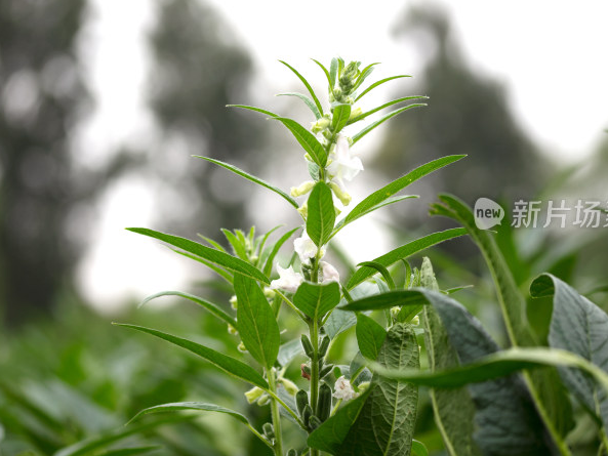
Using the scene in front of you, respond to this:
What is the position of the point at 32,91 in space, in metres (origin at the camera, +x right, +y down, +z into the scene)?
(-9.33, -4.68, 19.26)

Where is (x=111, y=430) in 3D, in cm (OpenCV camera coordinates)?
(-39, 41, 115)

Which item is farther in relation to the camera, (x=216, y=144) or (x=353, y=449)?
(x=216, y=144)

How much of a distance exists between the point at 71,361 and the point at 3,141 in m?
19.9

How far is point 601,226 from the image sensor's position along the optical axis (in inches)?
60.6

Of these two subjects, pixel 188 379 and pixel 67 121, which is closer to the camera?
pixel 188 379

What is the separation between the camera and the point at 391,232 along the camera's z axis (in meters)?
1.98

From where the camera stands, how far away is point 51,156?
19408 millimetres

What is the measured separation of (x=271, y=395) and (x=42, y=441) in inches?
32.1

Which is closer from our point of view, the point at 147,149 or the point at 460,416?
the point at 460,416

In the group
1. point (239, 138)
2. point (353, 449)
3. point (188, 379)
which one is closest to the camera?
point (353, 449)

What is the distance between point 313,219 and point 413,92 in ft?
75.0

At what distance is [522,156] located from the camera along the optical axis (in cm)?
2397

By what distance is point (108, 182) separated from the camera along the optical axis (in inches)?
804

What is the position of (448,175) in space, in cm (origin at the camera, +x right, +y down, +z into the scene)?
(546, -198, 2166)

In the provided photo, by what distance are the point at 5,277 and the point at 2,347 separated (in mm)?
14474

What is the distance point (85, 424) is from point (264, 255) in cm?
70

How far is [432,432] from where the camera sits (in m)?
0.99

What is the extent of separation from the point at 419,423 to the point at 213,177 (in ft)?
71.6

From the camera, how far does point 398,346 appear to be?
488 mm

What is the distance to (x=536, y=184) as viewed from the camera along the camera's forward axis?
2266cm

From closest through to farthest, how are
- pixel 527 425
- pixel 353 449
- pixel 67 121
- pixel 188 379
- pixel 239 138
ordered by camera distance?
1. pixel 527 425
2. pixel 353 449
3. pixel 188 379
4. pixel 67 121
5. pixel 239 138

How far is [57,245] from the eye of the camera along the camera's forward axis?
18.4 metres
